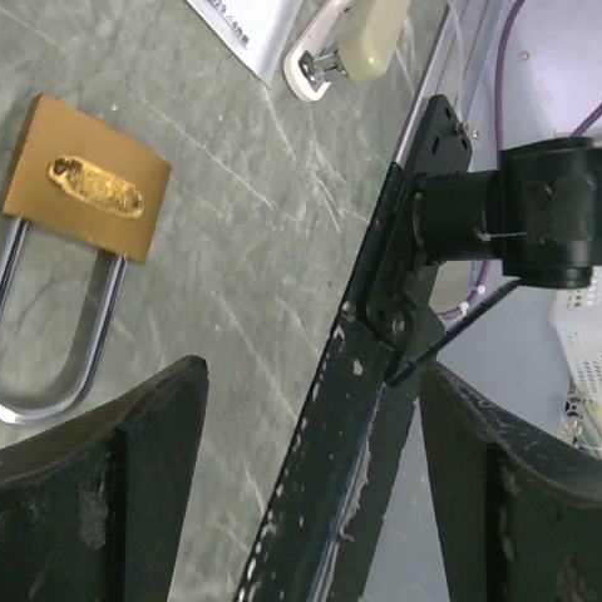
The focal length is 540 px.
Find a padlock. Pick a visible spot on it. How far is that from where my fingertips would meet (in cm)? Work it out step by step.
Where the fingertips would meet: pixel (312, 368), depth ≈ 14.9 cm
Padlock: pixel (84, 179), depth ≈ 20.0 cm
Ahead = object depth - fingertip depth = 20.0 - 14.9 = 5.1 cm
Right of the fingertips ≈ -8.7 cm
Down from the fingertips ≈ -6.4 cm
Distance = √(ahead² + right² + down²) = √(5.1² + (-8.7)² + (-6.4)²) = 11.9 cm
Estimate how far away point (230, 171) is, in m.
0.273
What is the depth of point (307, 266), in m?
0.322
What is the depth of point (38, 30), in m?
0.200
